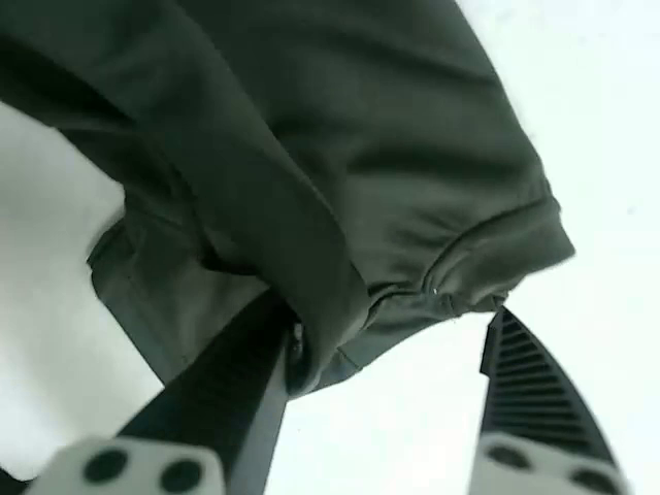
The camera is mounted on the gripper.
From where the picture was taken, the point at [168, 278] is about 8 inches away.
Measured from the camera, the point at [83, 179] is 8 inches away.
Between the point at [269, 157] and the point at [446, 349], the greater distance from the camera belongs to the point at [446, 349].
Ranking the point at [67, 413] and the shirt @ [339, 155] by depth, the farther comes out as the point at [67, 413].
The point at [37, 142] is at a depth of 8 inches.
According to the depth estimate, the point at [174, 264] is 8 inches from the camera.
